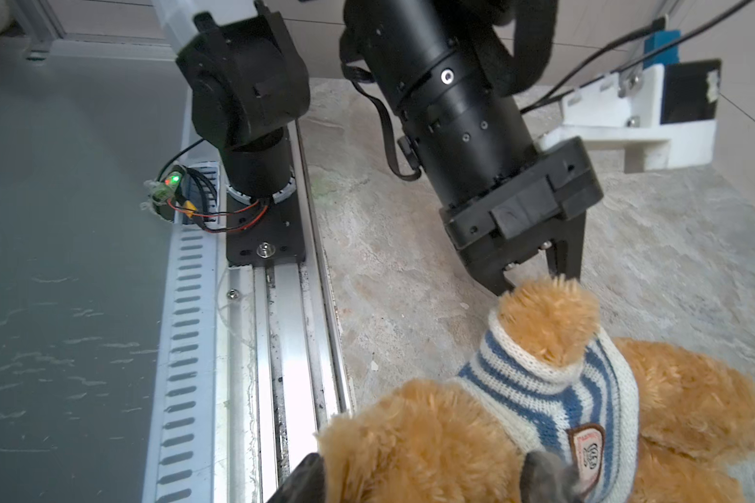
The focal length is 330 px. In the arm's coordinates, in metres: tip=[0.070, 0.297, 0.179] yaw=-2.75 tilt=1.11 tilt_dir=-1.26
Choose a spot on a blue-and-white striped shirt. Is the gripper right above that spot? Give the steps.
Blue-and-white striped shirt: at (562, 390)
Going straight down, the gripper lands at: (399, 487)
Offset right in the image ≈ 0.083 m
Offset up in the image ≈ 0.041 m
Image right, in the arm's axes = (cos(yaw), sin(yaw)) = (cos(-2.75), sin(-2.75)) = (-0.924, -0.382)
Image up, in the arm's axes = (-sin(yaw), cos(yaw)) = (0.382, -0.924)
Move = offset right × image right + offset up × image up = 0.083 × (-0.924, -0.382) + 0.041 × (0.382, -0.924) = (-0.061, -0.070) m
New position = tip + move = (0.070, 0.297) + (-0.061, -0.070) = (0.009, 0.227) m
Distance to move = √((-0.061)² + (-0.070)²) = 0.093 m
Lined up (within 0.02 m)? 0.093 ≥ 0.02, so no
